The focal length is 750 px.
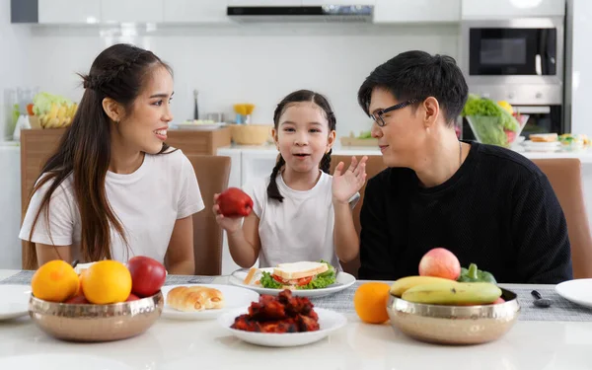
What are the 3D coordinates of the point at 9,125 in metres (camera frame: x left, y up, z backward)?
(1.97, 0.41, -5.15)

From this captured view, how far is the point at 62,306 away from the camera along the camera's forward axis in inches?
44.5

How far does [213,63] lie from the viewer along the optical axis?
5402 millimetres

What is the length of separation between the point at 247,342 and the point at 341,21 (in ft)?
14.0

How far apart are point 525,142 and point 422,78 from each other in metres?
2.44

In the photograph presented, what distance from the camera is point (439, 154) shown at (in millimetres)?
1922

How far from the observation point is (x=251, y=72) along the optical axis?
5379 millimetres

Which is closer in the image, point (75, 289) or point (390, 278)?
point (75, 289)

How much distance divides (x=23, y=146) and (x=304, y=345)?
3601mm

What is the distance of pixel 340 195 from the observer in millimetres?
2049

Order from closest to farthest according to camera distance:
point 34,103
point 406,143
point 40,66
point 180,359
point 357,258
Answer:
point 180,359
point 406,143
point 357,258
point 34,103
point 40,66

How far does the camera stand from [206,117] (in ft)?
17.6

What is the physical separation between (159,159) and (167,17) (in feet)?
9.92

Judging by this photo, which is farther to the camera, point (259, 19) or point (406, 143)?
point (259, 19)

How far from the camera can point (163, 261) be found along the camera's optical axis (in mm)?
2211

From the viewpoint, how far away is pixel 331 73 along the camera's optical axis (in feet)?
17.5

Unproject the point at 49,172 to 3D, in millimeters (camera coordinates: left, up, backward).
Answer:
(674, 35, -2055)

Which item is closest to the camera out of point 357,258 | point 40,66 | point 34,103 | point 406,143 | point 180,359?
point 180,359

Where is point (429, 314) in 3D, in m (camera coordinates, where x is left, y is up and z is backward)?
(-0.20, -0.19, -1.12)

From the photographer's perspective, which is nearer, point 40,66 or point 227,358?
point 227,358

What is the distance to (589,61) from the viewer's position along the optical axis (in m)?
4.66

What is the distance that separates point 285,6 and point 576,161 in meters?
3.11

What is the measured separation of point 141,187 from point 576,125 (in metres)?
3.39
